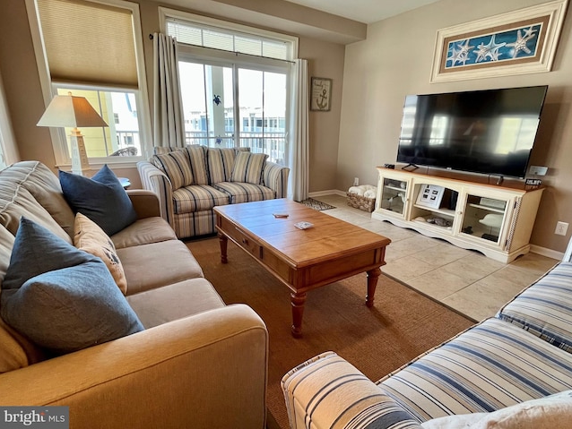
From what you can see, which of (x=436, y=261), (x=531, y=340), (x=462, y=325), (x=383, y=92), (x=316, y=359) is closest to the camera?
(x=316, y=359)

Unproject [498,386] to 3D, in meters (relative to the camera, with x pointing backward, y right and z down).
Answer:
(-0.87, 0.63, 0.51)

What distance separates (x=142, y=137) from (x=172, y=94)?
24.7 inches

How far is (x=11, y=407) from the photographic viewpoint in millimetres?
569

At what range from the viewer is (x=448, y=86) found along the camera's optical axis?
11.1ft

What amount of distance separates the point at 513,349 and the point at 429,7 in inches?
153

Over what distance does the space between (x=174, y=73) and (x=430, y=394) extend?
3.71 meters

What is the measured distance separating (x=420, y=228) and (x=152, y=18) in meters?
3.80

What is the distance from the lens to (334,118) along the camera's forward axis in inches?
192

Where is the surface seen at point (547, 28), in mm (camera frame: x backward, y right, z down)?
(-2611, 2341, -1671)

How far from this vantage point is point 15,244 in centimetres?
79

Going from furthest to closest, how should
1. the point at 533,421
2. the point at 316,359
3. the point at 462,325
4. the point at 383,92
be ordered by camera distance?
1. the point at 383,92
2. the point at 462,325
3. the point at 316,359
4. the point at 533,421

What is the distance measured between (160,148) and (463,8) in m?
3.65

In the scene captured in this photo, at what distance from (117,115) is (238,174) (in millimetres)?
1509

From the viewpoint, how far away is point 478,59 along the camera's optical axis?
3.09 m

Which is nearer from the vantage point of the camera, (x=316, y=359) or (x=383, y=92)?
(x=316, y=359)

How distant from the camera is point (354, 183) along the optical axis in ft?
15.8

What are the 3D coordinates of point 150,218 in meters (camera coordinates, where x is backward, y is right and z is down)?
(-2.27, -1.06, 0.03)

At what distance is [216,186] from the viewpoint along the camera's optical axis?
10.8ft

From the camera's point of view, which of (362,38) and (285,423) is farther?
(362,38)

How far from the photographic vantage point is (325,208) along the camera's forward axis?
4320mm

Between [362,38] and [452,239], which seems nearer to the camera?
[452,239]

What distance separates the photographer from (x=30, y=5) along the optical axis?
8.72ft
